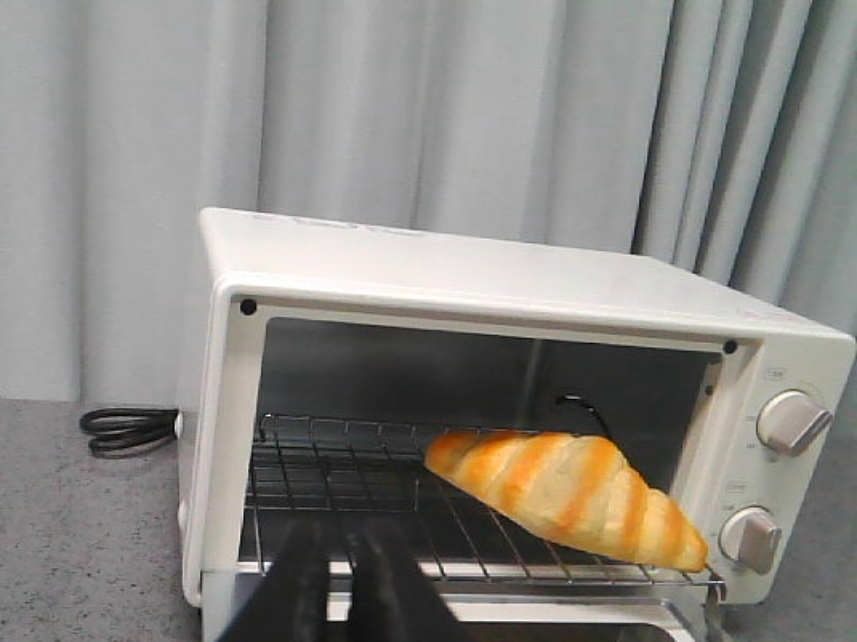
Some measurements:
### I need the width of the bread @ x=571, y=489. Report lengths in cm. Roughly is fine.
6 centimetres.

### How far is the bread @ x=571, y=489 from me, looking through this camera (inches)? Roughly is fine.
16 inches.

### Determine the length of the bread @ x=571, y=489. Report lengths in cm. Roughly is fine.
14 centimetres.

